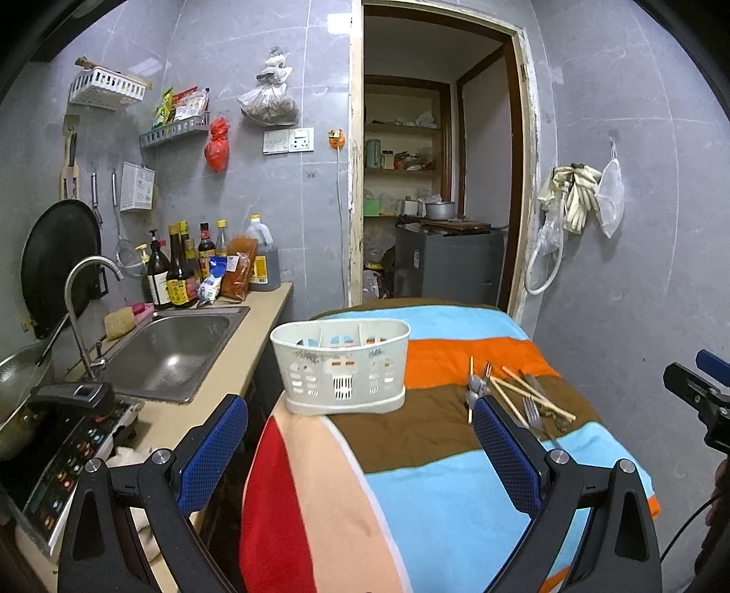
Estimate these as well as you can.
For the steel sink @ (169, 351), the stationary target, which direction must the striped cloth @ (438, 492) be moved horizontally in the image?
left
If the steel sink @ (169, 351) were picked up and set down at the white slotted utensil holder @ (339, 365), which way would it have moved across the image: left or right?
right
Depth from the camera, the white slotted utensil holder @ (339, 365) as reference: is the steel sink @ (169, 351) closer or farther?
farther
Where is the steel sink @ (169, 351) vertically in the frame compared to the striped cloth @ (438, 492), up or down?
up
With respect to the camera, is the striped cloth @ (438, 492) moved farther or closer when it's brought to the steel sink @ (169, 351)?
farther
